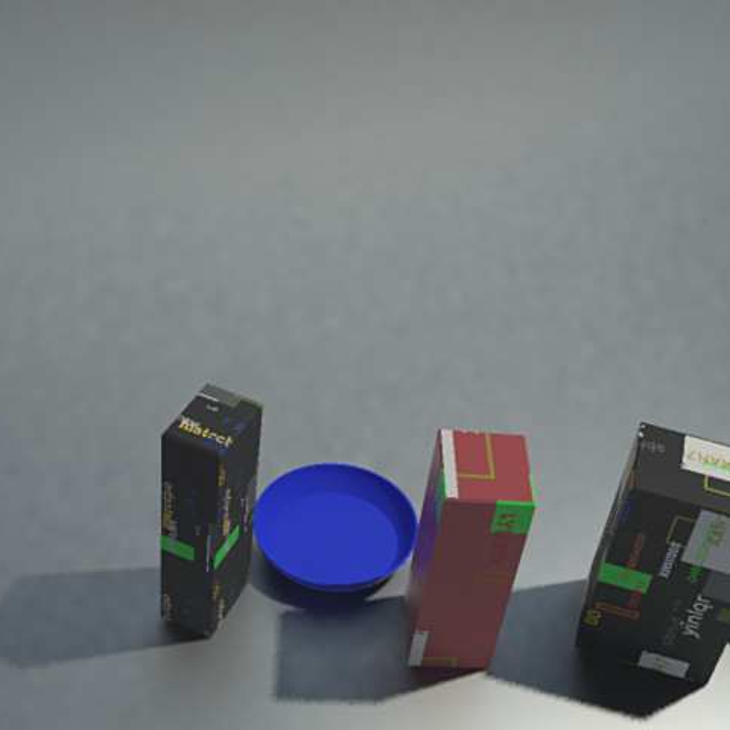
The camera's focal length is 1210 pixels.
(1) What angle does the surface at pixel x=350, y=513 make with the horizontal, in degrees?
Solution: around 0 degrees
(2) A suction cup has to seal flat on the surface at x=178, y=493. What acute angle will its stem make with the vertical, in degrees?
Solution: around 90 degrees
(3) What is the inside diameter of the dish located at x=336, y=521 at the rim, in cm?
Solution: around 6.1 cm
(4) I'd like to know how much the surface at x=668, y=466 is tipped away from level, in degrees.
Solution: around 0 degrees
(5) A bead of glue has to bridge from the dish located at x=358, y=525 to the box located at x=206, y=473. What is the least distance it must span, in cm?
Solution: around 0.6 cm
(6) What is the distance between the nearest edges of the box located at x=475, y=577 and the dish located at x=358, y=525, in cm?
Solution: around 0.4 cm
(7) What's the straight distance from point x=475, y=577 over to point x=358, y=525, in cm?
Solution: around 8.6 cm
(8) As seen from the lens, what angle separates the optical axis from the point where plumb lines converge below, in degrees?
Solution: around 50 degrees
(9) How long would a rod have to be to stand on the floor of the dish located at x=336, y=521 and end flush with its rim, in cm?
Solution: around 1.0 cm
